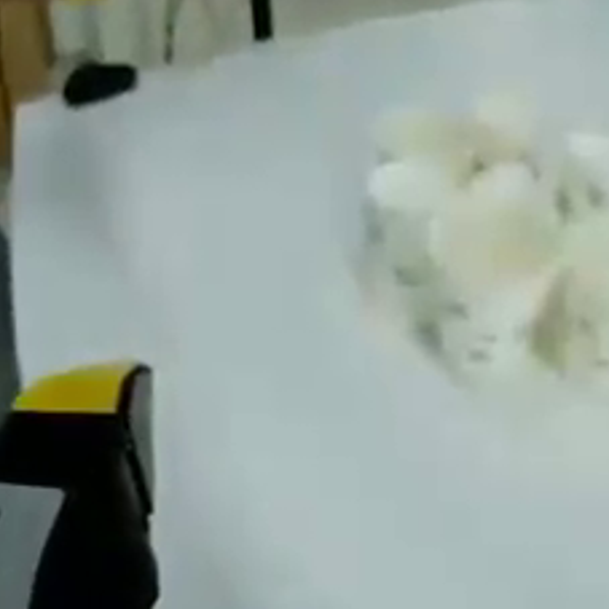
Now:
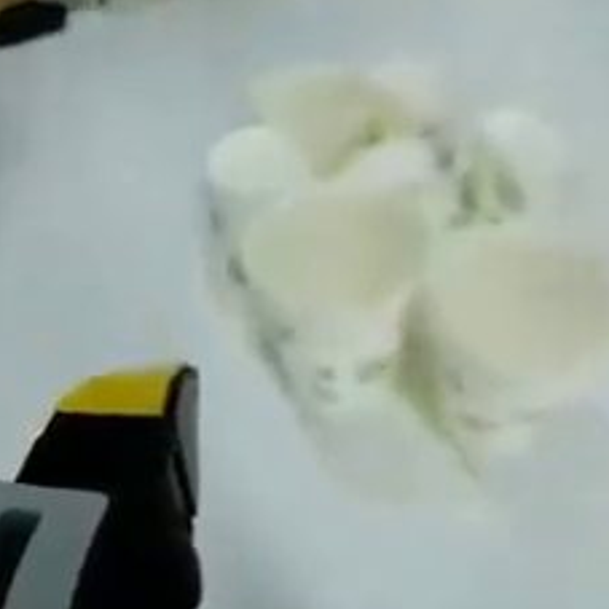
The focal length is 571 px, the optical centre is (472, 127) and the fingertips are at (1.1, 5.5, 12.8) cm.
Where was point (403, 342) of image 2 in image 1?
[546, 307]
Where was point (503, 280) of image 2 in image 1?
out of view
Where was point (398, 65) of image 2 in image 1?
[486, 104]
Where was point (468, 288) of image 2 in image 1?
[595, 259]
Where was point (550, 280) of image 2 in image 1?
out of view
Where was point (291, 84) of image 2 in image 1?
[409, 124]
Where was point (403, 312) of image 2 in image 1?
[551, 281]
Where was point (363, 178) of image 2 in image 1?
[490, 192]
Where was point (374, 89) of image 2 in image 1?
[476, 125]
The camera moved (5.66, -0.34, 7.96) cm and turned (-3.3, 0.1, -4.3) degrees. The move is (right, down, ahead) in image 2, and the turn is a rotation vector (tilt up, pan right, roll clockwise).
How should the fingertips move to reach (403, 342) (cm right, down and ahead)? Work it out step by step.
Same point in image 1: (546, 307)
Lens distortion: large, but it has little effect on this depth
Corrected for the turn = (546, 307) rotated by (3.3, -0.1, 4.3) degrees = (532, 276)
Shift in x = 532 − 403 = 129 px
Pixels from centre = 532 − 472 = 60 px
Depth = (focal length × move right − pixels from centre × move ahead) ÷ shift = (571 × 5.66 − 60 × 7.96) ÷ 129 = (3231.86 − 477.6) ÷ 129 = 2754.26 ÷ 129 = 21.4 cm
Right of the camera ≈ -2.7 cm
Down from the camera ≈ 8.5 cm
Offset = (right, down, depth) − fingertips = (-2.7, 8.5, 21.4) − (1.1, 5.5, 12.8) = (-3.8, 3.0, 8.6) cm
Would the fingertips close on that exact spot? no
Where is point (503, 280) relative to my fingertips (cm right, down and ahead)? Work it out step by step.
Same point in image 1: out of view, so can't triangulate
Depth by eye ≈ 19.7 cm
Right of the camera = (x − centre x) × depth ÷ focal length = (503 − 472) × 19.7 ÷ 571 = 1.1 cm
Down from the camera = (y − centre y) × depth ÷ focal length = (280 − 127) × 19.7 ÷ 571 = 5.3 cm
Offset = (right, down, depth) − fingertips = (1.1, 5.3, 19.7) − (1.1, 5.5, 12.8) = (0.0, -0.2, 6.9) cm
Would the fingertips close on that exact spot? no
